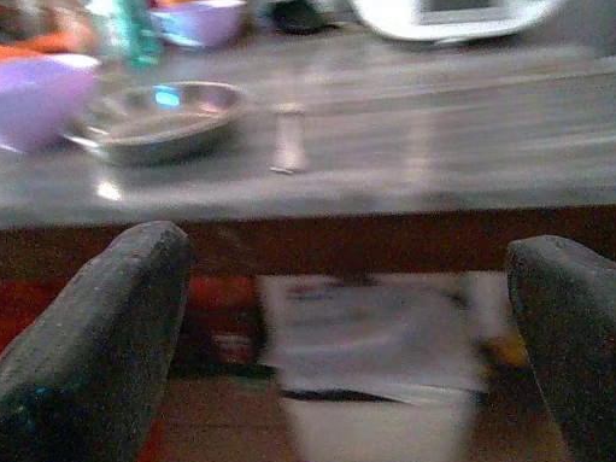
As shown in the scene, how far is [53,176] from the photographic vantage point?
0.385 m

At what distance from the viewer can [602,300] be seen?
0.234 feet

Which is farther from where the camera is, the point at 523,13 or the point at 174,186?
the point at 523,13

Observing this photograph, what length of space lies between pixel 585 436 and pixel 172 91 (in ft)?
1.485

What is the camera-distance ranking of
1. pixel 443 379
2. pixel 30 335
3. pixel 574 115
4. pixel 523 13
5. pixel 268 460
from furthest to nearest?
1. pixel 268 460
2. pixel 443 379
3. pixel 523 13
4. pixel 574 115
5. pixel 30 335

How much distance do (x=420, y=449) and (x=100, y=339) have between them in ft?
3.085

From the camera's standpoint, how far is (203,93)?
0.451 m

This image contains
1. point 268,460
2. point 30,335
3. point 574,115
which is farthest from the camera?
point 268,460

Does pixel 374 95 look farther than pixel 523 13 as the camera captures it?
No

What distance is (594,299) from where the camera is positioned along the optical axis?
7.2 centimetres

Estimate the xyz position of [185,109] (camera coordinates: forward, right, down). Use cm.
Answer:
(45.2, -11.5, -11.4)

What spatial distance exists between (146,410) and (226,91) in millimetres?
390

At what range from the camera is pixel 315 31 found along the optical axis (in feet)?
2.500

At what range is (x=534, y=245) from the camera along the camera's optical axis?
0.094 meters

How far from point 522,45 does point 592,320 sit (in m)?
0.602

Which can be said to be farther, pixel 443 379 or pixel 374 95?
pixel 443 379

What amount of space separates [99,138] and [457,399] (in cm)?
65.7

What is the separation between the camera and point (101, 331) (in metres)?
0.064

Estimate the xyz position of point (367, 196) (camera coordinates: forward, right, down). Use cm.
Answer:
(31.6, 3.8, -2.3)

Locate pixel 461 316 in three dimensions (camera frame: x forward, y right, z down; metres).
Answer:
(0.857, 0.269, 0.150)

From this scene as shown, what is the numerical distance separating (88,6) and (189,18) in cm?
14.2

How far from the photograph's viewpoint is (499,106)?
417 millimetres

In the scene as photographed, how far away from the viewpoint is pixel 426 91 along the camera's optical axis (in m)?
0.470
